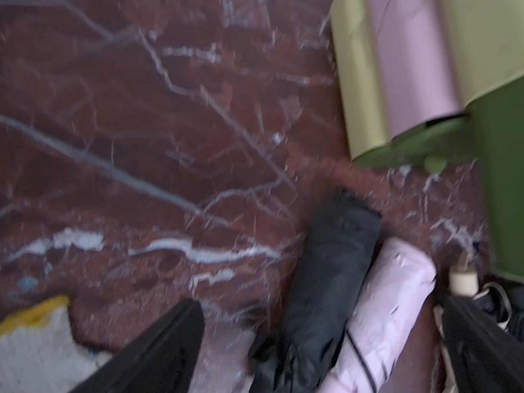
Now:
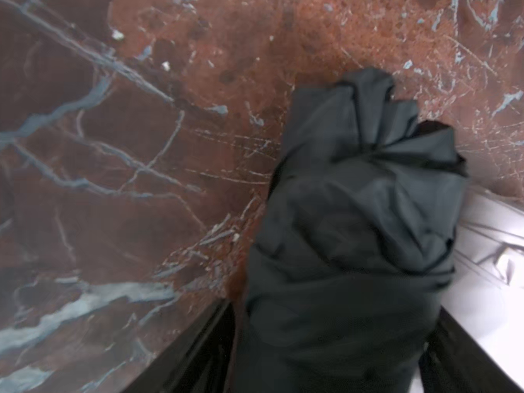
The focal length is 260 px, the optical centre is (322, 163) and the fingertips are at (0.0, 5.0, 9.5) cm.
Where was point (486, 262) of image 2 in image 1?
[394, 258]
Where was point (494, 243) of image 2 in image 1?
[397, 251]
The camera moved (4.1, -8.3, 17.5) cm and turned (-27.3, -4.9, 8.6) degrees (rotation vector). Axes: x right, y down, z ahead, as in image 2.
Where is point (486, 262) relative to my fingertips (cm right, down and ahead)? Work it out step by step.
Same point in image 1: (394, 258)
Lens distortion: small
Without the rotation = (394, 258) rotated by (27.3, 4.9, -8.6) degrees = (419, 118)
Shift in y = 118 - 262 = -144 px
Pixels from centre = 118 - 163 = -45 px
Depth = (focal length * move down - pixels from centre * move ahead) / shift = (260 * (-8.3) - (-45) * 17.5) / (-144) = (-2158 - (-787.5)) / (-144) = -1370.5 / (-144) = 9.5 cm
Right of the camera: about 6.0 cm
Down from the camera: about 3.4 cm
From the fingertips = (right, down, depth) - fingertips = (6.0, 3.4, 9.5) - (0.0, 5.0, 9.5) = (6.0, -1.6, 0.0) cm
If I closed now, would that point be between the fingertips? no
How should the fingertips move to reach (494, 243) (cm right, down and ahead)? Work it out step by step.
Same point in image 1: (397, 251)
Lens distortion: small
Without the rotation = (397, 251) rotated by (27.3, 4.9, -8.6) degrees = (422, 111)
Shift in y = 111 - 243 = -132 px
Pixels from centre = 111 - 163 = -52 px
Depth = (focal length * move down - pixels from centre * move ahead) / shift = (260 * (-8.3) - (-52) * 17.5) / (-132) = (-2158 - (-910)) / (-132) = -1248 / (-132) = 9.5 cm
Right of the camera: about 6.3 cm
Down from the camera: about 2.7 cm
From the fingertips = (right, down, depth) - fingertips = (6.3, 2.7, 9.5) - (0.0, 5.0, 9.5) = (6.3, -2.3, 0.0) cm
If I closed now, would that point be between the fingertips? no
